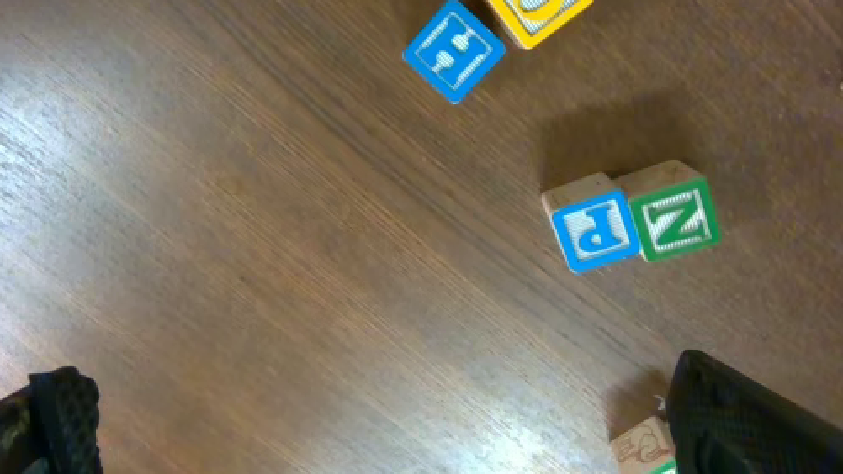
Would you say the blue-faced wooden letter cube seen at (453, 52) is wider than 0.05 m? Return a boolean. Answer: False
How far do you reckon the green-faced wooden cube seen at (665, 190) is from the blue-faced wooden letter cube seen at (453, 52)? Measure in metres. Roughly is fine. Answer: 0.10
